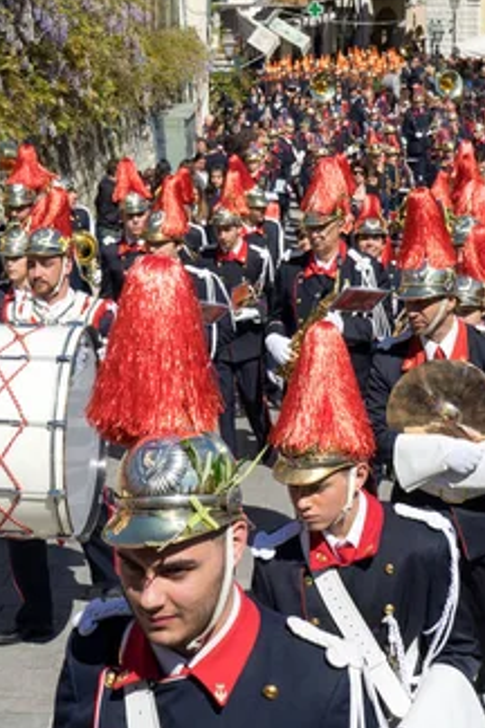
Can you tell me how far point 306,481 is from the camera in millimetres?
4084

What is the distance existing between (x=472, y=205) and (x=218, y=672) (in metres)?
8.54

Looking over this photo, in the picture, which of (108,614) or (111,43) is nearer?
(108,614)

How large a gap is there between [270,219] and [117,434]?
8.96 metres

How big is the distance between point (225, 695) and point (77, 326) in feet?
13.0

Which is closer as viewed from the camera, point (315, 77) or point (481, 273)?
point (481, 273)

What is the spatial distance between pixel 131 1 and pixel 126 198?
8.13 m

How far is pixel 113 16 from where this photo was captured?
727 inches

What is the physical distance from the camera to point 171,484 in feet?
9.00

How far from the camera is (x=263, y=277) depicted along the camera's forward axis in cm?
1104

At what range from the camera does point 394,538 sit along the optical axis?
4.27 m

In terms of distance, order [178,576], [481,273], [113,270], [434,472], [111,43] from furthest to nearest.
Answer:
[111,43], [113,270], [481,273], [434,472], [178,576]

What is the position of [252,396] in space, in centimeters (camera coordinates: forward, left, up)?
(1069, -7, -22)

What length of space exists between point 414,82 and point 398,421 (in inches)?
1221

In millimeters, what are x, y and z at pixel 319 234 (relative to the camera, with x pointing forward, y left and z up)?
(9578, -467, 778)

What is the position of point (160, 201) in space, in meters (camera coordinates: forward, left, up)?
(11.09, 0.57, 1.14)

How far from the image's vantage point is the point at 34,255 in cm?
761

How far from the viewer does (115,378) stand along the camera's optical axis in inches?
144

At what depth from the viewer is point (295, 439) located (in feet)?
13.5

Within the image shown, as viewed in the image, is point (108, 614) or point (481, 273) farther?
point (481, 273)

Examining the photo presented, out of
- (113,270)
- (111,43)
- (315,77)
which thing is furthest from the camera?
(315,77)

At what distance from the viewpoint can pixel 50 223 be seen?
31.8 ft

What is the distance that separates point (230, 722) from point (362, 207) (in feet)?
31.4
